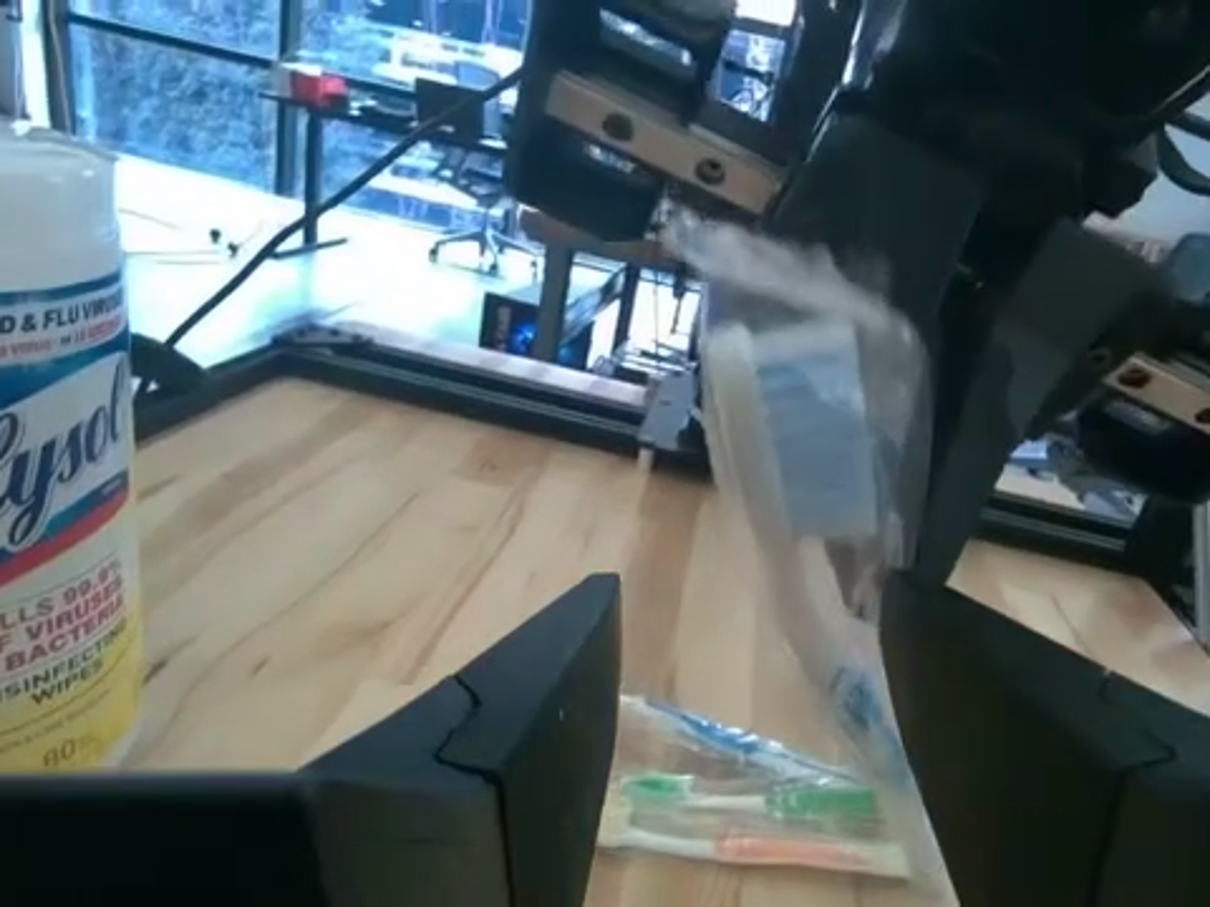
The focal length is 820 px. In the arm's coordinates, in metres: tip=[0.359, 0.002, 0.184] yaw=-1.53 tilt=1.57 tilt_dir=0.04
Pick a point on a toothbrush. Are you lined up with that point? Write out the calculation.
Toothbrush: at (863, 857)
Where the gripper would land if lowered straight down: below the picture
Error right in the picture: about 0.104 m
Error up in the picture: about 0.157 m
Picture right, in the arm's axes = (cos(yaw), sin(yaw)) = (cos(-1.53), sin(-1.53)) = (0.041, -0.999)
Picture up, in the arm's axes = (-sin(yaw), cos(yaw)) = (0.999, 0.041)
Move = error right * picture right + error up * picture up = 0.104 * (0.041, -0.999) + 0.157 * (0.999, 0.041) = (0.161, -0.097) m
Target = tip + move = (0.359, 0.002) + (0.161, -0.097) = (0.520, -0.095) m
Length of the move = sqrt(0.161^2 + (-0.097)^2) = 0.188 m
Lined up (within 0.02 m)? 0.188 >= 0.02, so no
